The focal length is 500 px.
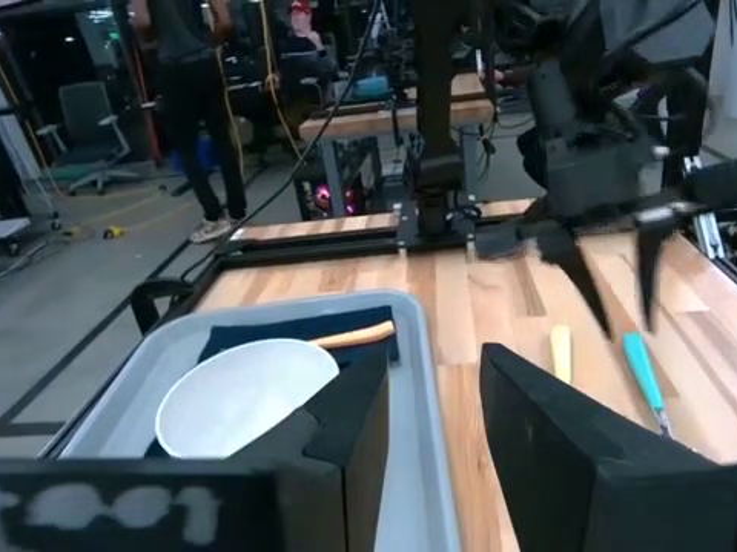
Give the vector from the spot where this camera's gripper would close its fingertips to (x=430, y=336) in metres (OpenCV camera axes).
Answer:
(0.058, 0.051, 0.474)

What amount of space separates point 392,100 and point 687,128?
1550 mm

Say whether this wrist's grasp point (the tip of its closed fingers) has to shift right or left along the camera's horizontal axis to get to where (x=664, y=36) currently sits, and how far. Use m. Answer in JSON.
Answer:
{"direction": "right", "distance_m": 0.152}

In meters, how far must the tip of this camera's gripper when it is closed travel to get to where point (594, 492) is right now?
0.053

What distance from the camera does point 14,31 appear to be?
4449mm

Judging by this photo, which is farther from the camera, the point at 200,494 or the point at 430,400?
the point at 430,400

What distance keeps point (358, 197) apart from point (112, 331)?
143.3 cm

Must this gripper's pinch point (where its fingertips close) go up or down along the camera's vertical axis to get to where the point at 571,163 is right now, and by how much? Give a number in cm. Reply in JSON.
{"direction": "up", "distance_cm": 9.2}

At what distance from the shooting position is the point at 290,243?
885mm

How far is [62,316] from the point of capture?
271.7 cm

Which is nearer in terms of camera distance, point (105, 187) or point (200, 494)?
point (200, 494)

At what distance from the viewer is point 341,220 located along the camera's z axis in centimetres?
94.9

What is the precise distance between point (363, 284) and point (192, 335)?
0.240m

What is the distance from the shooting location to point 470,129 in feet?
6.653

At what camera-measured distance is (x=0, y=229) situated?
378.5 centimetres

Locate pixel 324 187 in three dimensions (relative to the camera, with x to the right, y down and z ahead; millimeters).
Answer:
(-238, -485, 2757)

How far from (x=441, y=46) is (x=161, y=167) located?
5.132 meters

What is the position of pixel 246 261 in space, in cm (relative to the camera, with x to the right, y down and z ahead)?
(-20.3, -2.4, 84.5)

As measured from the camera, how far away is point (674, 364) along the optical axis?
47.2 centimetres

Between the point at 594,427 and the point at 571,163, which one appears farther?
the point at 571,163

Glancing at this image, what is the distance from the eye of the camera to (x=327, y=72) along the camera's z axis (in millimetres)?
3581

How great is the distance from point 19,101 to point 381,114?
393.3 centimetres

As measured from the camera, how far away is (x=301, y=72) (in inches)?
142.88

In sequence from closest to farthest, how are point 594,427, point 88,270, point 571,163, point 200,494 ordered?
point 200,494, point 594,427, point 571,163, point 88,270

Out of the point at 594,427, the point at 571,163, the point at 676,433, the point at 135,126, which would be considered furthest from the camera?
the point at 135,126

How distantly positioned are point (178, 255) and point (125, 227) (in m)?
0.932

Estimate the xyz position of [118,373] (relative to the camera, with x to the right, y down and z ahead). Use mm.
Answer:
(-279, 110, 568)
